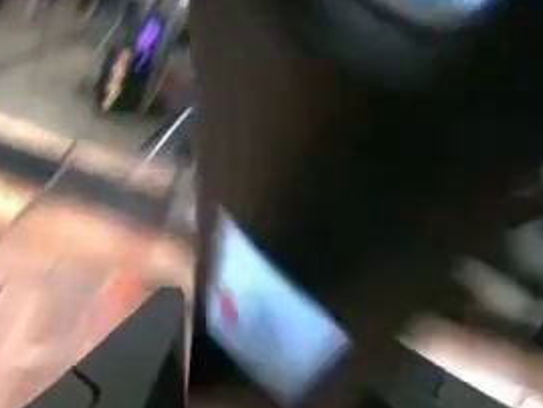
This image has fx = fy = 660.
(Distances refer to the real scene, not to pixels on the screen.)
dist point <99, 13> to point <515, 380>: 4800 millimeters
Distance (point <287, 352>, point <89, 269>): 497 millimeters
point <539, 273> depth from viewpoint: 767 millimeters
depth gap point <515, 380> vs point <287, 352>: 603 millimeters
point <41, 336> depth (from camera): 425 millimeters
